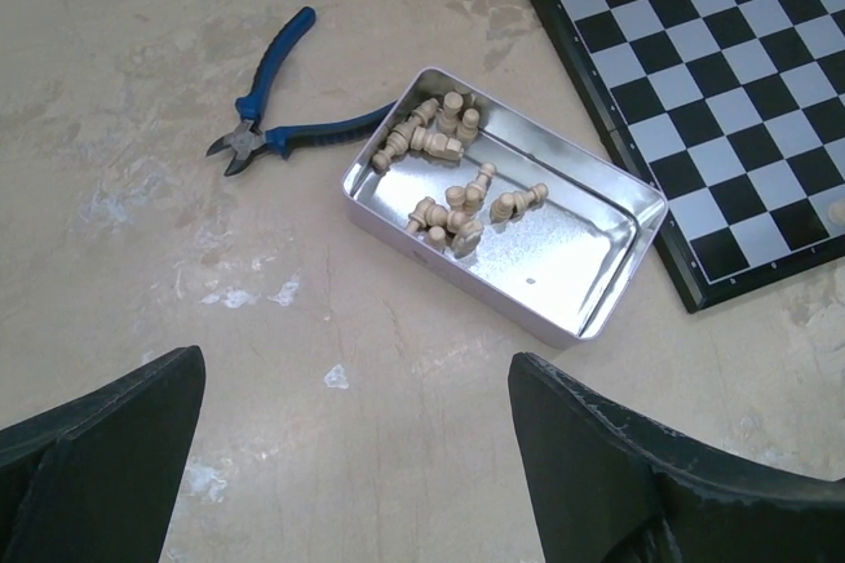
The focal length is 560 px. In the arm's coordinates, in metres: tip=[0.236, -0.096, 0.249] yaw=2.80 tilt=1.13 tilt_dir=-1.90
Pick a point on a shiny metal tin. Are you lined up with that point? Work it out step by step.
Shiny metal tin: pixel (552, 279)
Where the gripper would land if lowered straight down: (381, 407)
Error right in the picture ≈ 0.121 m
Error up in the picture ≈ 0.089 m
Picture right, in the arm's axes = (cos(yaw), sin(yaw)) = (cos(2.80), sin(2.80)) = (-0.942, 0.335)
Picture up, in the arm's axes = (-sin(yaw), cos(yaw)) = (-0.335, -0.942)
Move = error right · picture right + error up · picture up = 0.121 · (-0.942, 0.335) + 0.089 · (-0.335, -0.942) = (-0.144, -0.043) m
New position = tip + move = (0.236, -0.096) + (-0.144, -0.043) = (0.092, -0.139) m
Length of the move = √((-0.144)² + (-0.043)²) = 0.150 m
Lined up (within 0.02 m)? 0.150 ≥ 0.02, so no
